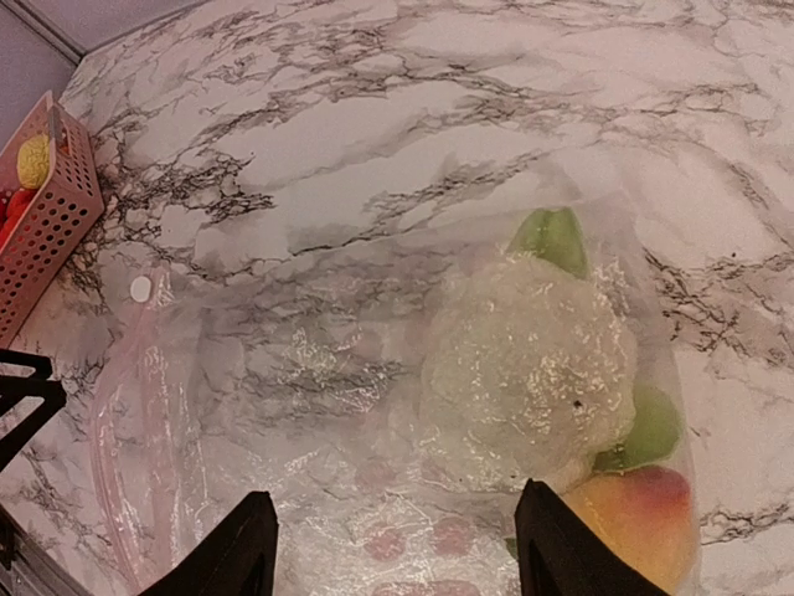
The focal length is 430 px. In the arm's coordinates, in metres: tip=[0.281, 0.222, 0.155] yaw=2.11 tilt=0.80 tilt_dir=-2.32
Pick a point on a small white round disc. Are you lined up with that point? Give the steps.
Small white round disc: at (142, 284)
Going straight down, the gripper lands at: (448, 470)
Gap right in the picture ≈ -0.266 m
Gap up in the picture ≈ 0.129 m
Picture right, in the arm's axes = (cos(yaw), sin(yaw)) = (cos(2.11), sin(2.11)) = (-0.513, 0.858)
Picture up, in the arm's axes = (-sin(yaw), cos(yaw)) = (-0.858, -0.513)
Move = gap right × picture right + gap up × picture up = -0.266 × (-0.513, 0.858) + 0.129 × (-0.858, -0.513) = (0.026, -0.294) m
Target = tip + move = (0.281, 0.222) + (0.026, -0.294) = (0.307, -0.072) m
Length of the move = √(0.026² + (-0.294)²) = 0.295 m
Lined up (within 0.02 m)? 0.295 ≥ 0.02, so no
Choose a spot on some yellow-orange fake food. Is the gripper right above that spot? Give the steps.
Yellow-orange fake food: at (638, 509)
Going straight down, the gripper lands at: (448, 470)
Gap right in the picture ≈ 0.080 m
Gap up in the picture ≈ -0.021 m
Picture right, in the arm's axes = (cos(yaw), sin(yaw)) = (cos(2.11), sin(2.11)) = (-0.513, 0.858)
Picture up, in the arm's axes = (-sin(yaw), cos(yaw)) = (-0.858, -0.513)
Move = gap right × picture right + gap up × picture up = 0.080 × (-0.513, 0.858) + (-0.021) × (-0.858, -0.513) = (-0.023, 0.079) m
Target = tip + move = (0.281, 0.222) + (-0.023, 0.079) = (0.258, 0.301) m
Length of the move = √((-0.023)² + 0.079²) = 0.082 m
Lined up (within 0.02 m)? 0.082 ≥ 0.02, so no
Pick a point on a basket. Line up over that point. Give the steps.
Basket: at (67, 205)
Going straight down, the gripper lands at: (448, 470)
Gap right in the picture ≈ -0.358 m
Gap up in the picture ≈ 0.206 m
Picture right, in the arm's axes = (cos(yaw), sin(yaw)) = (cos(2.11), sin(2.11)) = (-0.513, 0.858)
Picture up, in the arm's axes = (-sin(yaw), cos(yaw)) = (-0.858, -0.513)
Move = gap right × picture right + gap up × picture up = -0.358 × (-0.513, 0.858) + 0.206 × (-0.858, -0.513) = (0.007, -0.413) m
Target = tip + move = (0.281, 0.222) + (0.007, -0.413) = (0.288, -0.191) m
Length of the move = √(0.007² + (-0.413)²) = 0.413 m
Already lined up (within 0.02 m)? 0.413 ≥ 0.02, so no
